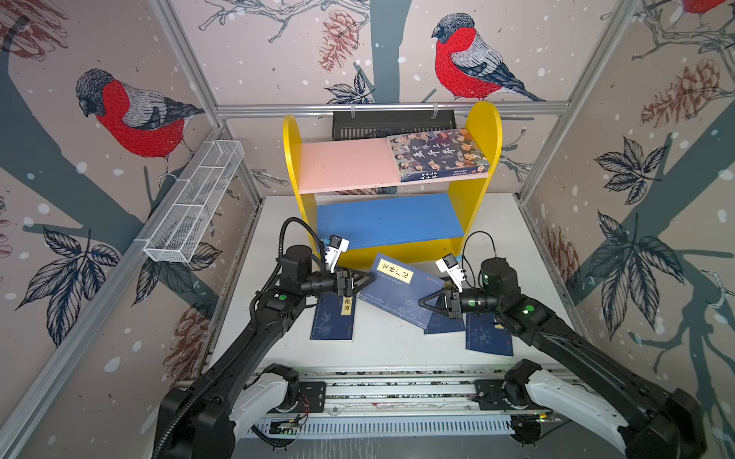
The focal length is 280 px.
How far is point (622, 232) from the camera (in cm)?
74.7
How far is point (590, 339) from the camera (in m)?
0.888
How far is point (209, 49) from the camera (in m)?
0.804
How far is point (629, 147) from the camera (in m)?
0.721
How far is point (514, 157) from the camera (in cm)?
112.3
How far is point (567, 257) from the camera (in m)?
0.982
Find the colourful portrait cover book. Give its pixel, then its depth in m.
(443, 153), 0.734 m
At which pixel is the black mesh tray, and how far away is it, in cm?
(365, 125), 96.2 cm
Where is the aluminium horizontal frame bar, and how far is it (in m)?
(228, 110), 0.926 m
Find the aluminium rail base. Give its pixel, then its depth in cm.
(392, 401), 74.6 cm
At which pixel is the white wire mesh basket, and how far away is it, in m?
(178, 234), 0.715 m
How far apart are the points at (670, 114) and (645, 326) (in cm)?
50.0
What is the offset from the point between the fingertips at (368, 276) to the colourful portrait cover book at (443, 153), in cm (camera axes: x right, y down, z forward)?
19.8, -32.5, -0.2
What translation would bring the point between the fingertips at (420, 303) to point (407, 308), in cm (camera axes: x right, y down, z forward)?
-3.1, 1.1, -0.6
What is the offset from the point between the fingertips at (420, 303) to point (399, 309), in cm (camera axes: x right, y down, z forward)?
-5.3, 1.5, 0.1
